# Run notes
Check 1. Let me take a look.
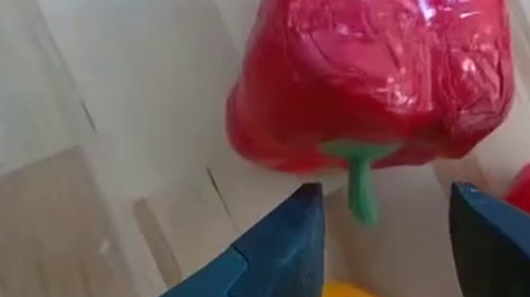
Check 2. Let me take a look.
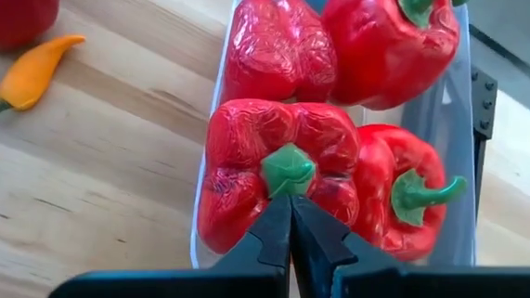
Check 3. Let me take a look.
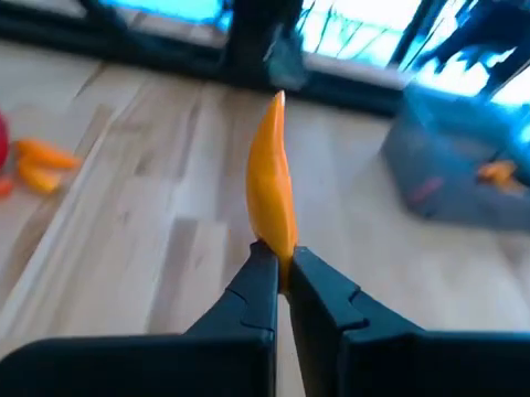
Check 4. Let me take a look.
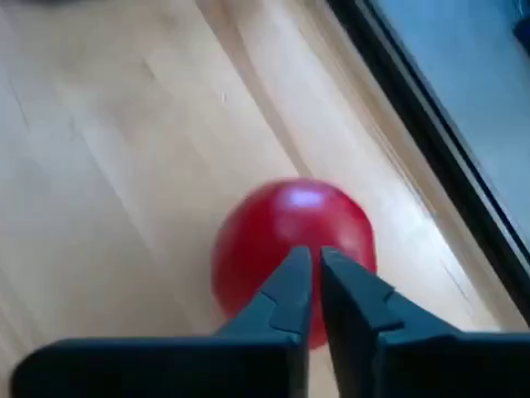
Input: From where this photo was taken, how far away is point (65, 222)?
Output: About 149 millimetres.
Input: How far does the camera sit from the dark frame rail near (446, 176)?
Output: I'd estimate 233 millimetres.
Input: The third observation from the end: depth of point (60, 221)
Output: That's 161 millimetres.
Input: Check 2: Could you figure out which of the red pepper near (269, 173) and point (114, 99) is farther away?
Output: Point (114, 99) lies farther out.
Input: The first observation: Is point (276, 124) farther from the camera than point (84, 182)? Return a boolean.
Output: false
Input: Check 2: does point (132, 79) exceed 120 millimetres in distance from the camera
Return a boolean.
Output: true
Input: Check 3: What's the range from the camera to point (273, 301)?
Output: Close to 70 millimetres.
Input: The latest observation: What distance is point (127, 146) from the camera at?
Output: Roughly 167 millimetres.
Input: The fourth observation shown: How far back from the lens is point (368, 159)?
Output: About 217 millimetres.
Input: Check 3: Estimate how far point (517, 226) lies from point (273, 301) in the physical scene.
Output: Around 395 millimetres, point to point.
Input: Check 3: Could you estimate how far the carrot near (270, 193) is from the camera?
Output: Depth: 106 millimetres.
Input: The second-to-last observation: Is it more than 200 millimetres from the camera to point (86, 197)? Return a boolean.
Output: true
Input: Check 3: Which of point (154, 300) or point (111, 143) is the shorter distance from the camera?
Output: The closer one is point (154, 300).
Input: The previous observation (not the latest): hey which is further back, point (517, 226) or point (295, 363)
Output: Point (517, 226) is further away.
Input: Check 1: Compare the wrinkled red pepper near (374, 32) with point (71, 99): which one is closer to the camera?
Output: The wrinkled red pepper near (374, 32) is nearer.
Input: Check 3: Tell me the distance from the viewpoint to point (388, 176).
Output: 399 millimetres from the camera.
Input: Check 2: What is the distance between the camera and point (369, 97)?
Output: 184 millimetres, roughly.
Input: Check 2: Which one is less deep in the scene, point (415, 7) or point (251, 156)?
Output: point (251, 156)
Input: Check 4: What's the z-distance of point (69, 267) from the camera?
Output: Looks like 144 millimetres.
